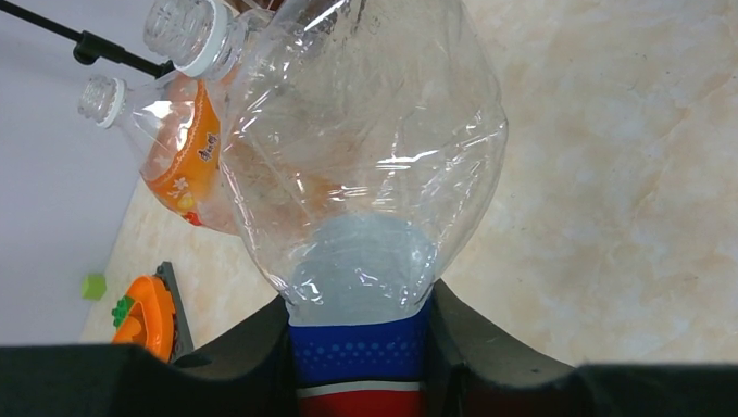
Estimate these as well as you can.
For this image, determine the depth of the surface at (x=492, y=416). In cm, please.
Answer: 6.0cm.
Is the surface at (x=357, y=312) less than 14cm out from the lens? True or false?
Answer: True.
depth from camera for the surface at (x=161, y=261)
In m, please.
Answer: 0.584m.
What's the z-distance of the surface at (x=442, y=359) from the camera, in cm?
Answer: 8.4cm.
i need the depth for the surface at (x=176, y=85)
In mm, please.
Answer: 296mm.
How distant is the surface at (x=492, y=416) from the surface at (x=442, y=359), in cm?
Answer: 2.4cm.
